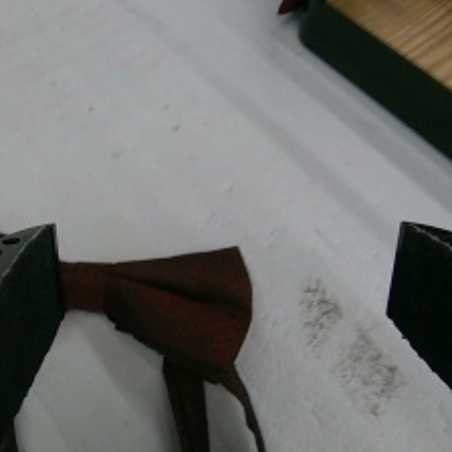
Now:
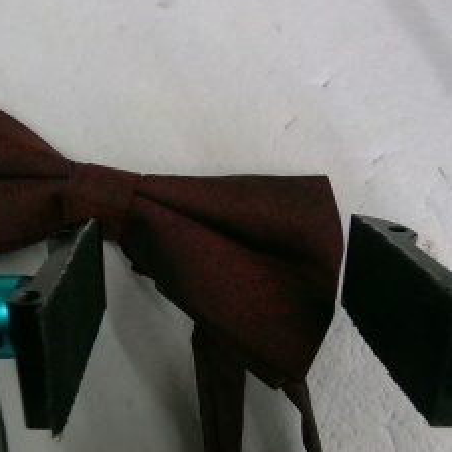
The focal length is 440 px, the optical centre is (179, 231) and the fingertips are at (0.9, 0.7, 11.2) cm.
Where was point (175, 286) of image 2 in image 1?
[143, 329]
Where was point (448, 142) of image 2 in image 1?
[319, 212]
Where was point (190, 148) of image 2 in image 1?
[145, 244]
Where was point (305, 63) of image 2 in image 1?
[214, 177]
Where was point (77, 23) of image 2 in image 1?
[60, 175]
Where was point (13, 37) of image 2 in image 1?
[19, 190]
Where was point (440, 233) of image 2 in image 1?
[325, 272]
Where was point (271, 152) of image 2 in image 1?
[200, 238]
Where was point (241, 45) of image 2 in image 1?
[170, 173]
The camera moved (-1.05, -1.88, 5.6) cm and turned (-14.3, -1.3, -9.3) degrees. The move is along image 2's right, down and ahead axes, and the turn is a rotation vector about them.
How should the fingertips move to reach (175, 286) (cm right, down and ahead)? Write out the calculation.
Same point in image 1: (143, 329)
Lens distortion: small
Corrected for the turn = (143, 329) rotated by (14.3, 1.3, 9.3) degrees = (148, 212)
Disparity in y = 212 − 286 = -74 px
Pixels from centre = 212 − 231 = -19 px
Depth = (focal length × move down − pixels from centre × move ahead) ÷ disparity = (440 × (-1.88) − (-19) × 5.6) ÷ (-74) = (-827.2 − (-106.4)) ÷ (-74) = -720.8 ÷ (-74) = 9.7 cm
Right of the camera = (x − centre x) × depth ÷ focal length = (175 − 179) × 9.7 ÷ 440 = -0.1 cm
Down from the camera = (y − centre y) × depth ÷ focal length = (286 − 231) × 9.7 ÷ 440 = 1.2 cm
From the fingertips = (right, down, depth) − fingertips = (-0.1, 1.2, 9.7) − (0.9, 0.7, 11.2) = (-1.0, 0.5, -1.5) cm
Between the fingers? yes
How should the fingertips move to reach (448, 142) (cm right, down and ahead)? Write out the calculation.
Same point in image 1: (319, 212)
Lens distortion: small
Corrected for the turn = (319, 212) rotated by (14.3, 1.3, 9.3) degrees = (346, 124)
Disparity in x = 346 − 448 = -102 px
Pixels from centre = 346 − 179 = 167 px
Depth = (focal length × move right − pixels from centre × move ahead) ÷ disparity = (440 × (-1.05) − 167 × 5.6) ÷ (-102) = (-462 − 935.2) ÷ (-102) = -1397.2 ÷ (-102) = 13.7 cm
Right of the camera = (x − centre x) × depth ÷ focal length = (448 − 179) × 13.7 ÷ 440 = 8.4 cm
Down from the camera = (y − centre y) × depth ÷ focal length = (142 − 231) × 13.7 ÷ 440 = -2.8 cm
From the fingertips = (right, down, depth) − fingertips = (8.4, -2.8, 13.7) − (0.9, 0.7, 11.2) = (7.5, -3.5, 2.5) cm
Between the fingers? no
